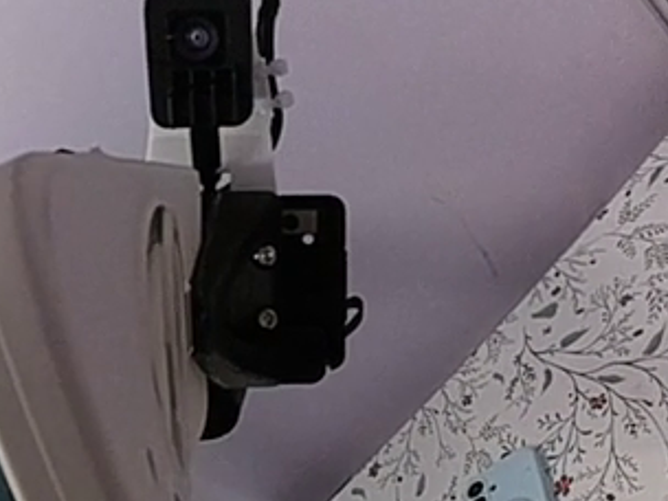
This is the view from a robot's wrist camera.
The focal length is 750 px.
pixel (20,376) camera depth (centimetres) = 7.1
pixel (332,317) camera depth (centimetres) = 26.7
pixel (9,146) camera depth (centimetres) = 66.9
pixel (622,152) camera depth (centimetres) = 81.5
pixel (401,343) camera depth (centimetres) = 81.1
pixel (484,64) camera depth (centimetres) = 75.4
